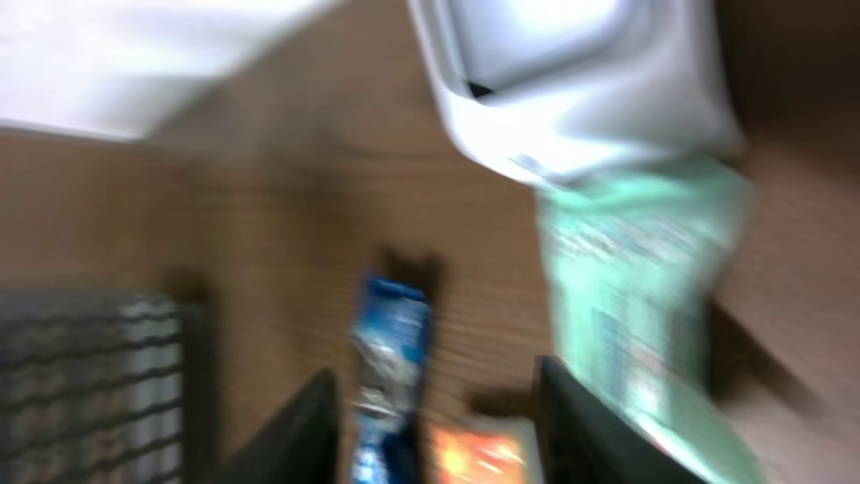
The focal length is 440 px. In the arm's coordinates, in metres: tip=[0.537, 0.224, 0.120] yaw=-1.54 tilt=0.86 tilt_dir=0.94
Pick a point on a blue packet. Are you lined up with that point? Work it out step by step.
Blue packet: at (393, 327)
Going straight down, the gripper lands at: (602, 341)
Gap right in the image ≈ -0.120 m
Gap up in the image ≈ -0.006 m (measured in the arm's xy plane; from this camera angle, the point appears above the landing spot)
Image right, in the arm's axes = (cos(yaw), sin(yaw)) = (cos(-1.54), sin(-1.54)) = (0.031, -1.000)
Image up, in the arm's axes = (-sin(yaw), cos(yaw)) = (1.000, 0.031)
Move = gap right × image right + gap up × image up = -0.120 × (0.031, -1.000) + (-0.006) × (1.000, 0.031) = (-0.010, 0.120) m
Goal = tip + move = (0.537, 0.224) + (-0.010, 0.120) = (0.527, 0.344) m
Distance to move = √((-0.010)² + 0.120²) = 0.120 m
Lined up (within 0.02 m)? 0.120 ≥ 0.02, so no
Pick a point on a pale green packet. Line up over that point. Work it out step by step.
Pale green packet: at (640, 229)
Going straight down, the gripper lands at: (602, 341)
Gap right in the image ≈ 0.015 m
Gap up in the image ≈ 0.043 m
Image right, in the arm's axes = (cos(yaw), sin(yaw)) = (cos(-1.54), sin(-1.54)) = (0.031, -1.000)
Image up, in the arm's axes = (-sin(yaw), cos(yaw)) = (1.000, 0.031)
Move = gap right × image right + gap up × image up = 0.015 × (0.031, -1.000) + 0.043 × (1.000, 0.031) = (0.043, -0.014) m
Goal = tip + move = (0.537, 0.224) + (0.043, -0.014) = (0.580, 0.210) m
Distance to move = √(0.043² + (-0.014)²) = 0.045 m
Lined up before the move (within 0.02 m)? 0.045 ≥ 0.02, so no
